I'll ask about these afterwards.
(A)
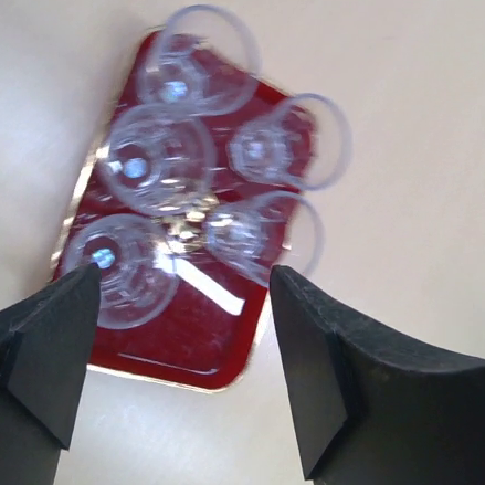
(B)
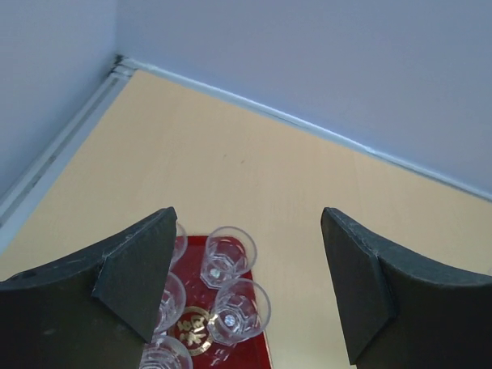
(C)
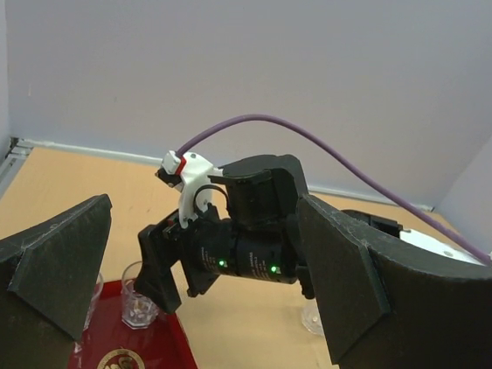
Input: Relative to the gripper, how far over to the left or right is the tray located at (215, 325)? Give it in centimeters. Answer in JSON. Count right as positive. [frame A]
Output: {"right_cm": 1.7}
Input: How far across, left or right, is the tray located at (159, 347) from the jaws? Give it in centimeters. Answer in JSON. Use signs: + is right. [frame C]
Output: {"right_cm": -6.8}
